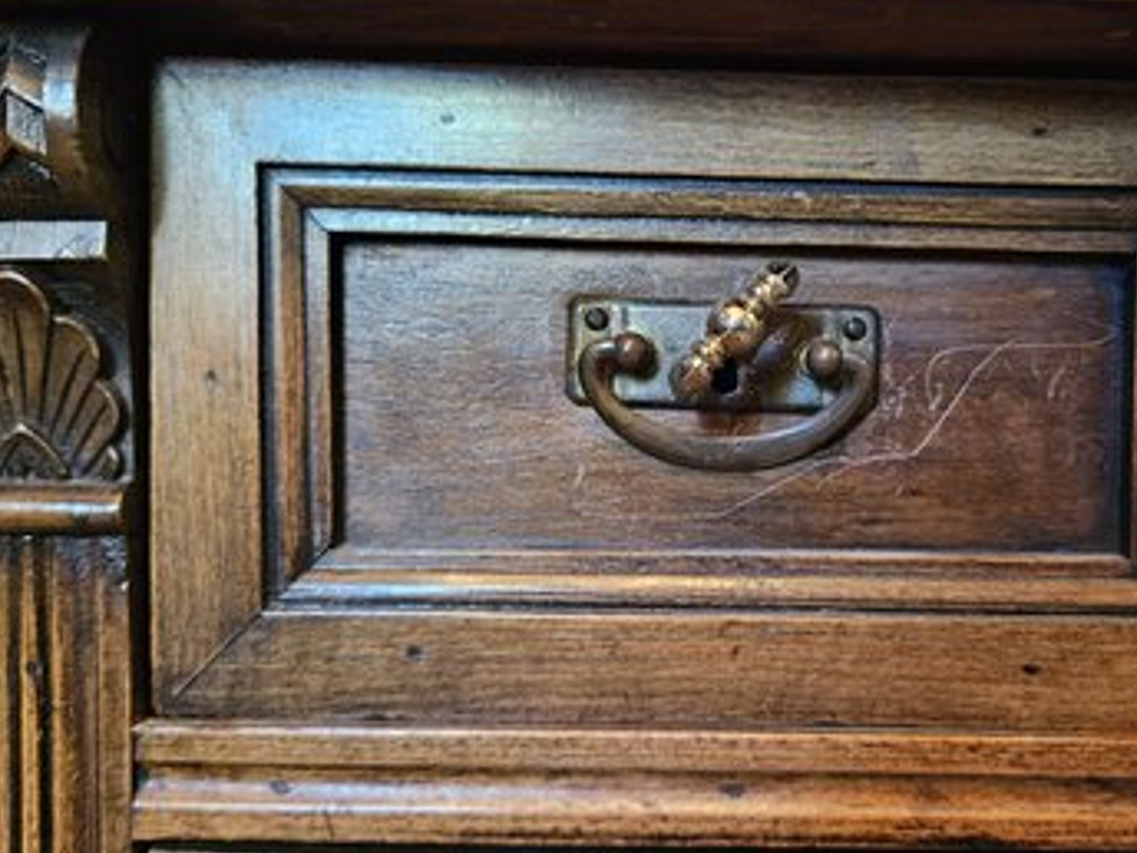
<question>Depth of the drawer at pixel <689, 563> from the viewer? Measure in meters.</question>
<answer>0.465 meters.</answer>
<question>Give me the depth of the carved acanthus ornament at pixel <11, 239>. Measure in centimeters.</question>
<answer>44.0 centimeters.</answer>
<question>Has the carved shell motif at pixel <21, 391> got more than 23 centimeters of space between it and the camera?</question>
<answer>Yes.</answer>
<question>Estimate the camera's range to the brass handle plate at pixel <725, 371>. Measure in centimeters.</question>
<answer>46.4 centimeters.</answer>
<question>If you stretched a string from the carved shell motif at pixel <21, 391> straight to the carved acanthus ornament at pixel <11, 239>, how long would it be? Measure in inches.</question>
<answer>1.7 inches.</answer>
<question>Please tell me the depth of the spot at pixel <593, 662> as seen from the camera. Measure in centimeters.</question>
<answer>46.1 centimeters.</answer>
